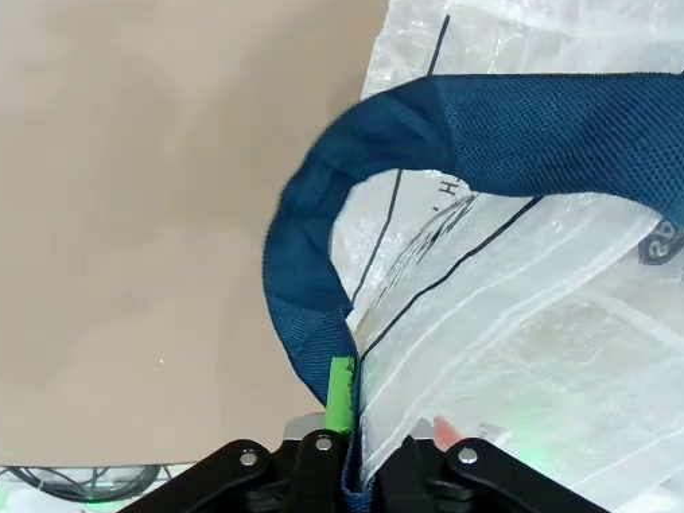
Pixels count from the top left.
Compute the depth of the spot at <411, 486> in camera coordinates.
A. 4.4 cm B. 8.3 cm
B
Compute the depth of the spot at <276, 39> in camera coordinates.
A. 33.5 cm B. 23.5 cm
A
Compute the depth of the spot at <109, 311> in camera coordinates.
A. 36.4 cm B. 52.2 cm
A
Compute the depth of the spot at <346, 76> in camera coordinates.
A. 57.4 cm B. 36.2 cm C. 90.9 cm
B
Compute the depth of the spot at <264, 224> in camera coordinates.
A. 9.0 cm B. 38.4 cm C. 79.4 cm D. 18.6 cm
B
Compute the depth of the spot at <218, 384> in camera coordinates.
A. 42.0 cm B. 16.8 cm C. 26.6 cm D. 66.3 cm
A
